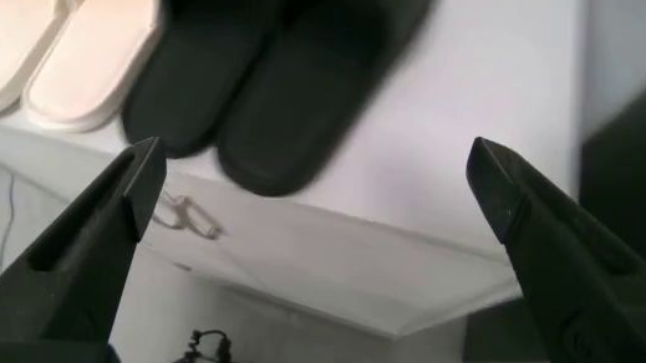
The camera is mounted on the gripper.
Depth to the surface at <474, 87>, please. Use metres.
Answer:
0.340 metres.
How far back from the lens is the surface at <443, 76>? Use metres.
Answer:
0.350 metres.
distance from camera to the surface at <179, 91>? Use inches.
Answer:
13.6 inches.
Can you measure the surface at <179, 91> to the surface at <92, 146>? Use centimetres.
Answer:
9.0 centimetres.
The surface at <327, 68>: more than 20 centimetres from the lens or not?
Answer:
Yes.
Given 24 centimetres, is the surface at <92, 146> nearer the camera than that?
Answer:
No.
